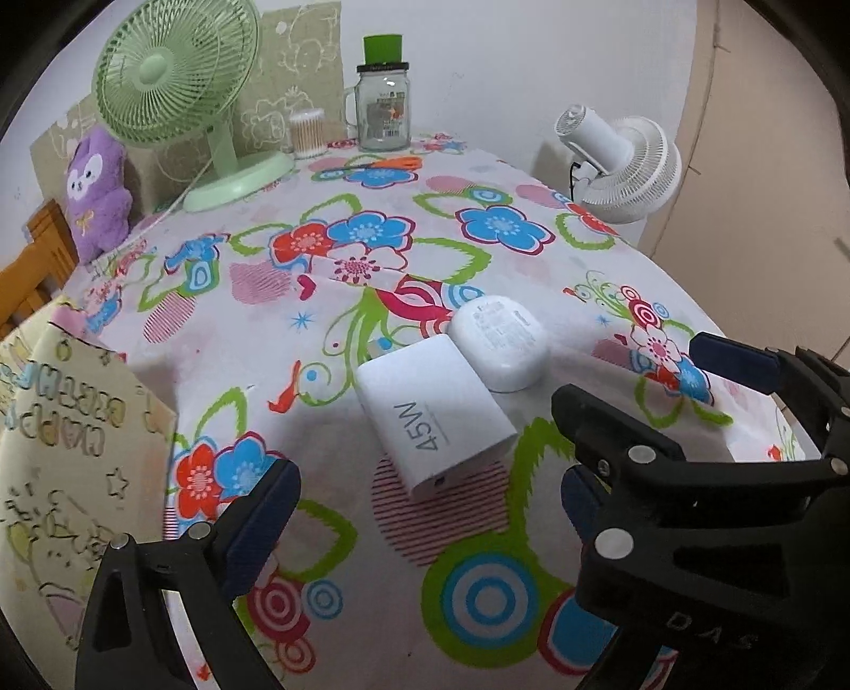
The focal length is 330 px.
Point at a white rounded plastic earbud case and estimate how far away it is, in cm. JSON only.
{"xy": [499, 345], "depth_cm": 14.8}
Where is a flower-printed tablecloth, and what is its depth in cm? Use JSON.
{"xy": [478, 600], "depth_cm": 10.1}
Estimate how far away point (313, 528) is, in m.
0.116
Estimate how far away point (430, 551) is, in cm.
11.3
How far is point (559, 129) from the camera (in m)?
0.488
